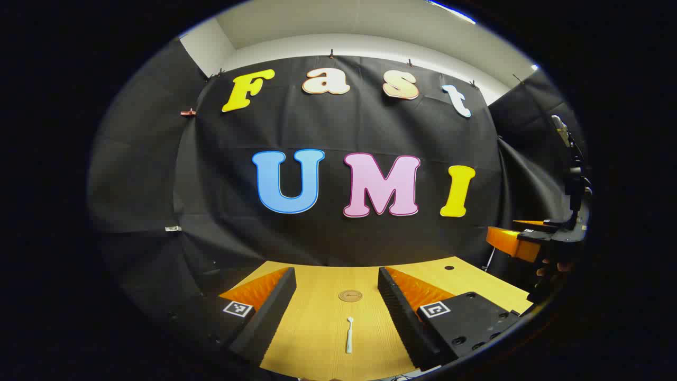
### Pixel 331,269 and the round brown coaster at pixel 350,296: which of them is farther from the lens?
Pixel 331,269

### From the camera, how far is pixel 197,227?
597 mm

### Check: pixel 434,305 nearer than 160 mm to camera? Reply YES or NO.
YES

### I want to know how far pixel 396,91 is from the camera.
703 mm

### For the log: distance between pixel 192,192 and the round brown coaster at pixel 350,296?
890 mm

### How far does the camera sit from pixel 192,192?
604 mm

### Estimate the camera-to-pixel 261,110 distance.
693 mm

